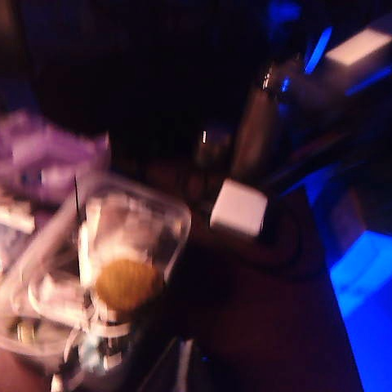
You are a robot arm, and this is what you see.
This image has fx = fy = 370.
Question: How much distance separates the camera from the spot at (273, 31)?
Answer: 764 mm from the camera.

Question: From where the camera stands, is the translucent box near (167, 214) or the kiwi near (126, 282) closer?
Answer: The kiwi is in front.

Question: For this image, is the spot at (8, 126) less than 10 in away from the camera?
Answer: Nope

